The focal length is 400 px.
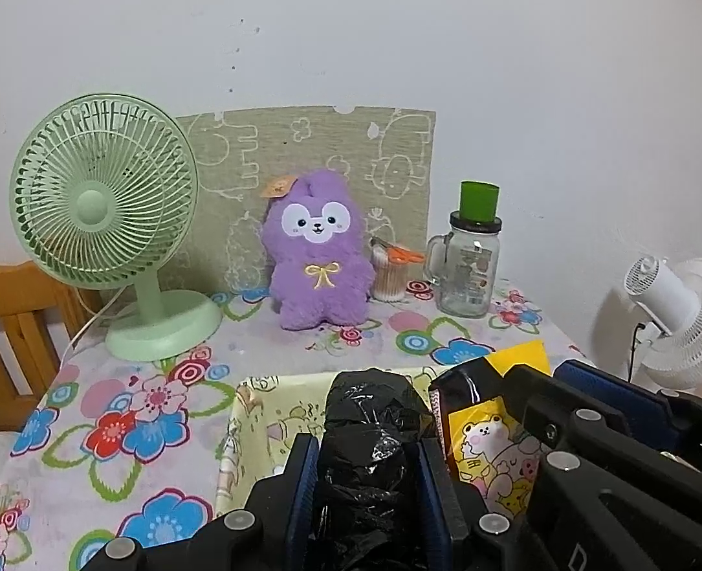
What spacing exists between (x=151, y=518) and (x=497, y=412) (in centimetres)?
28.3

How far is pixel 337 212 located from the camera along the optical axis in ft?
1.75

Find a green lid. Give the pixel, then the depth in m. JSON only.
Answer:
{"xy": [479, 202], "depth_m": 0.496}

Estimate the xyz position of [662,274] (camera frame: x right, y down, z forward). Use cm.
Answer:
(56.1, -4.4, 56.2)

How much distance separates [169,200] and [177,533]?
30.9cm

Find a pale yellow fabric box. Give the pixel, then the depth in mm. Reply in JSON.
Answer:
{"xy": [261, 403], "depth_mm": 267}

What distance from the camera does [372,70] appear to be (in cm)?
53.1

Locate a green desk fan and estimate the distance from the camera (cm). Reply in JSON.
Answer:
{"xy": [112, 215], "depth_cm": 33.7}

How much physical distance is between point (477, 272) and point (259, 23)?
0.47 meters

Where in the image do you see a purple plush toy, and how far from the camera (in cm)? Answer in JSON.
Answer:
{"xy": [316, 253], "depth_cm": 50.6}

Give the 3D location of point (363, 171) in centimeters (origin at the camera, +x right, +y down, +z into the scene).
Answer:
(1.8, -17.5, 59.3)

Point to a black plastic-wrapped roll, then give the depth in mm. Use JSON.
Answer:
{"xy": [371, 538], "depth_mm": 81}

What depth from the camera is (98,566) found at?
0.05 m

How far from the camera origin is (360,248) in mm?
542

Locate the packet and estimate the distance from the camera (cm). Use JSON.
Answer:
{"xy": [487, 453], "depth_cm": 12.0}

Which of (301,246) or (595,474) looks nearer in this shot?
(595,474)

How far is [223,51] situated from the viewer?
482mm

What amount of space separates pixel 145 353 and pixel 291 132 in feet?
1.20

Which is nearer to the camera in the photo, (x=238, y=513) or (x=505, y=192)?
(x=238, y=513)

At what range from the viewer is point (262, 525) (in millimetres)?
68

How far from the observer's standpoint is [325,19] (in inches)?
19.13

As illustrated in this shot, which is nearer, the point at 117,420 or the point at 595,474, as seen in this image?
the point at 595,474

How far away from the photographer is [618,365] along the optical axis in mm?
863
